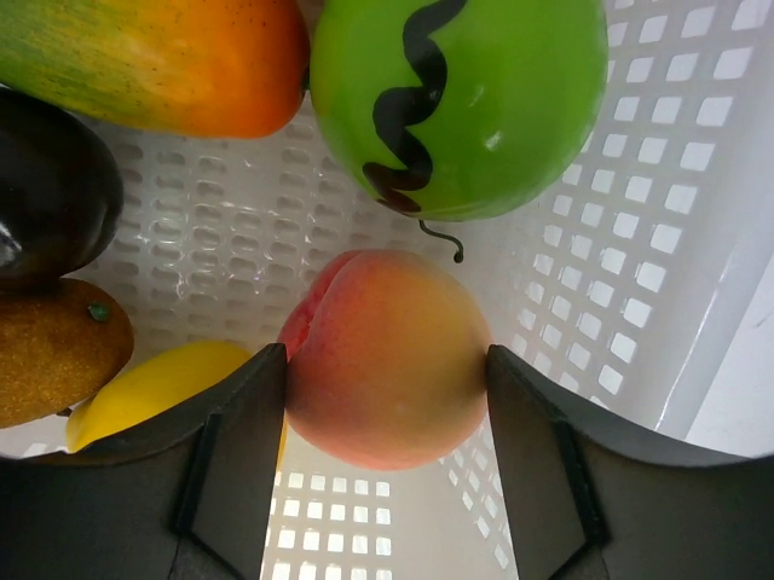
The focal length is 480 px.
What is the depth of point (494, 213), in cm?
13.5
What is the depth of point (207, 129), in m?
0.139
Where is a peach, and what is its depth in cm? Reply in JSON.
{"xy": [387, 393], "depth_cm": 13.0}
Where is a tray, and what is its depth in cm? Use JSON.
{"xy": [677, 181], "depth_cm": 12.5}
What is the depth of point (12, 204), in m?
0.130
